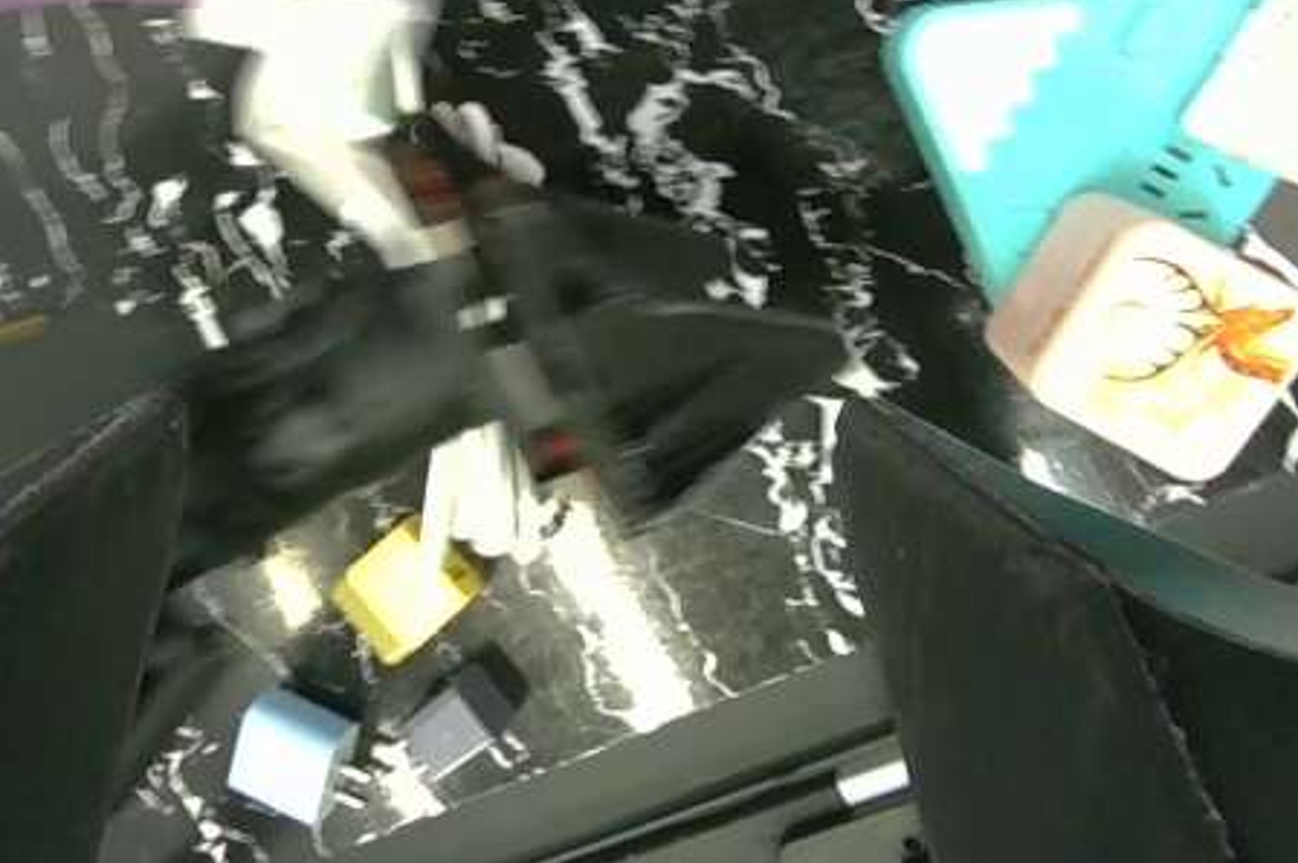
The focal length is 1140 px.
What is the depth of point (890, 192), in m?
0.396
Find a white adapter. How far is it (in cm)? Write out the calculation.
Position in the image: (1148, 334)
Edge pixels: (1098, 432), (1205, 240)
Size in pixels = √((1205 - 1098)² + (432 - 240)²) = 220 px
Actual size ≈ 5.6 cm
Distance from the camera = focal length · actual size / size in pixels = 1140 · 5.6 / 220 = 29.0 cm
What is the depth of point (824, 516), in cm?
41.5
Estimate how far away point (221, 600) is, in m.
0.505
